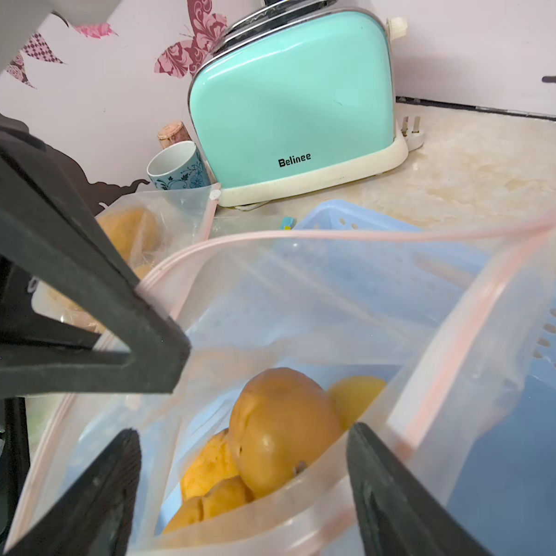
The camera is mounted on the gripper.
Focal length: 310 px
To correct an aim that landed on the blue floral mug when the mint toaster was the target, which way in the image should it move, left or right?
Right.
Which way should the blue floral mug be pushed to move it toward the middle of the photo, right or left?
Right.
